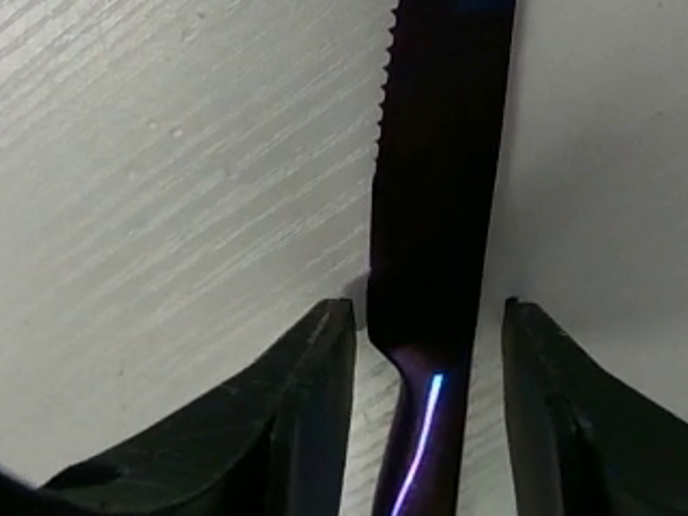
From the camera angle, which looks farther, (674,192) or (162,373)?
(162,373)

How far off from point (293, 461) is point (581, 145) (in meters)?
0.078

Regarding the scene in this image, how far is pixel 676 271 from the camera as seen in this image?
0.139 meters

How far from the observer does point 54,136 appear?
0.489 feet

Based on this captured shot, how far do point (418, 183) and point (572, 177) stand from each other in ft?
0.084

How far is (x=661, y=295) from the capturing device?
0.141m

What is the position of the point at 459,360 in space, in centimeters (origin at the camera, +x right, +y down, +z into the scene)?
(2.0, 1.8, 14.9)

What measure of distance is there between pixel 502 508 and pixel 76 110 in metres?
0.109

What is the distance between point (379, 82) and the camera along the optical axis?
13.6 cm

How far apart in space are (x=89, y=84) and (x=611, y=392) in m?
0.099

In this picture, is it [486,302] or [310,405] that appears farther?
[486,302]

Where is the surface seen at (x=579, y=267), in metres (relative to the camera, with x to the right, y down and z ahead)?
(0.040, 0.002, 0.142)

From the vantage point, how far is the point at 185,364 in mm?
163

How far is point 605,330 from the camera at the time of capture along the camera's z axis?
0.146m

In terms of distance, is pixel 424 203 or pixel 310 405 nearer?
pixel 310 405

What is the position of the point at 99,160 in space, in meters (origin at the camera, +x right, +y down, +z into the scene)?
(-0.042, -0.017, 0.149)

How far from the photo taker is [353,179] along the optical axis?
143 millimetres

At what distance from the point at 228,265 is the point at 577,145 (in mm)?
64

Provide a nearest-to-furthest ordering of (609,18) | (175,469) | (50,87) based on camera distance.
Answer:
1. (175,469)
2. (609,18)
3. (50,87)

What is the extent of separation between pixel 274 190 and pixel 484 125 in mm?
38

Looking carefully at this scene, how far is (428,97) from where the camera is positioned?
0.133 m

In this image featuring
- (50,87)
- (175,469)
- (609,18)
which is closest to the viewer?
(175,469)

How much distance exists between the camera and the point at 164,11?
0.137m
